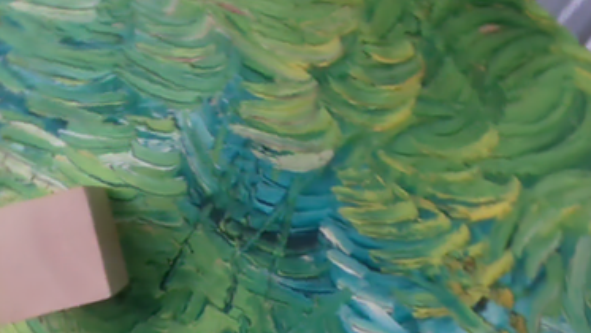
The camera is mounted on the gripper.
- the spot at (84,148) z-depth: 0.413 meters
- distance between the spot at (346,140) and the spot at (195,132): 0.089 meters
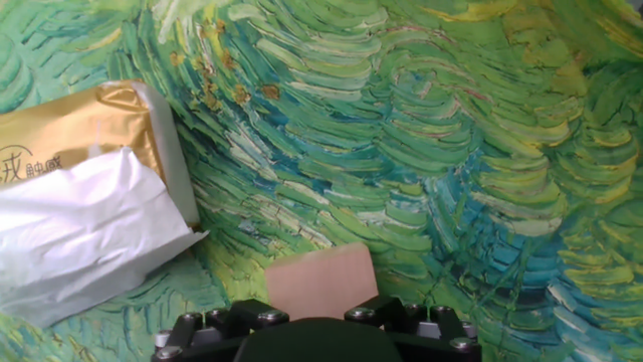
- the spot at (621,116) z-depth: 0.315 meters
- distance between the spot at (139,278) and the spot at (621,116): 0.345 meters
